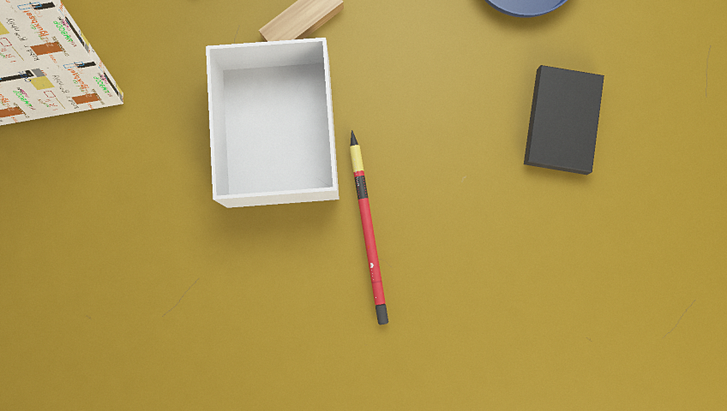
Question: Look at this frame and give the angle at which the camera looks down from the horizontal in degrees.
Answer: Approx. 83 deg.

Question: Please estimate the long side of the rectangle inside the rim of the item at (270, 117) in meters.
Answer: Approx. 0.104 metres.

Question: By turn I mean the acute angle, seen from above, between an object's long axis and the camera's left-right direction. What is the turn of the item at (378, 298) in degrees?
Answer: Approx. 81 deg.

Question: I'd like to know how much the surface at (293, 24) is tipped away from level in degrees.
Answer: Approx. 0 deg.

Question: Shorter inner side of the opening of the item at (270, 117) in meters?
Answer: Approx. 0.079 metres.

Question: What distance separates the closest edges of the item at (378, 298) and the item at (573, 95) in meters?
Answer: Approx. 0.120 metres.

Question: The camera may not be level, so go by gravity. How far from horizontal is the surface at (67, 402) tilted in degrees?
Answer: Approx. 0 deg.

